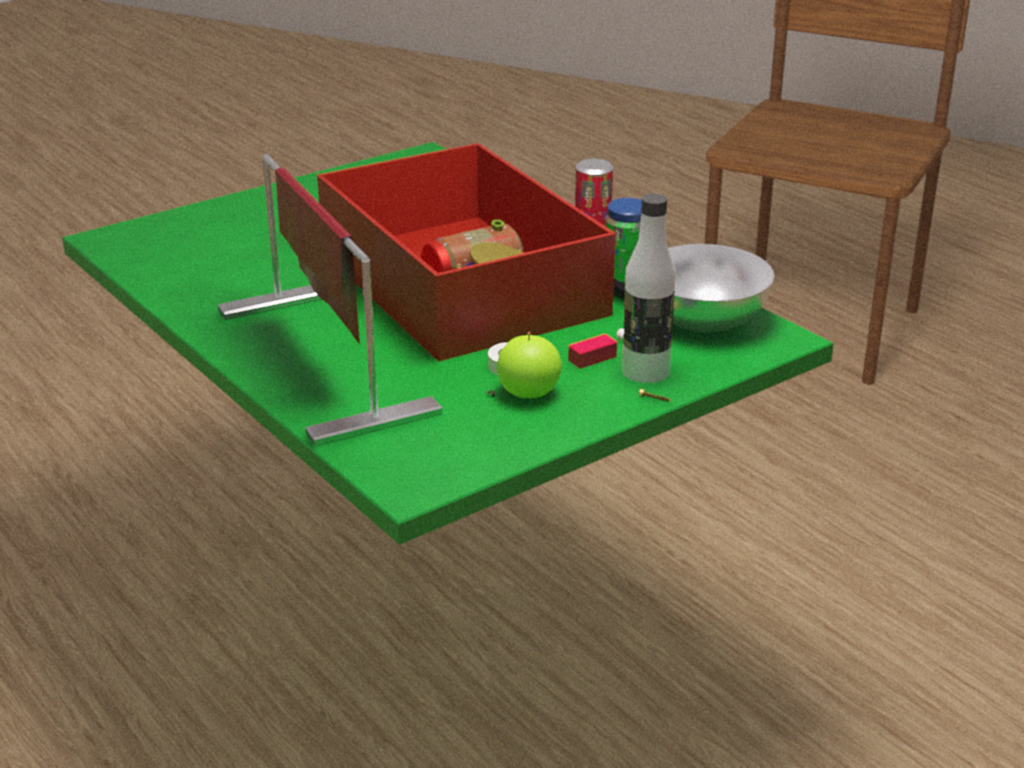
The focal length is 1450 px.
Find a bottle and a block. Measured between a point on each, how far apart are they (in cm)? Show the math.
Bottle: pixel (649, 298), depth ~ 173.3 cm
Block: pixel (592, 351), depth ~ 181.8 cm
Offset in the image plane ~ 8.8 cm
Depth offset = 181.8 - 173.3 = 8.5 cm
Straight-line distance = sqrt(offset in the image plane**2 + depth offset**2) = sqrt(8.8**2 + 8.5**2) = 12.2 cm
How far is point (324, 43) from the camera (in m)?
5.327
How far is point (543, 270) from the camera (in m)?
1.855
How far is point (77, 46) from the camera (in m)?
5.300
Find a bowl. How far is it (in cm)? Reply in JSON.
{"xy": [717, 282], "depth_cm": 197.7}
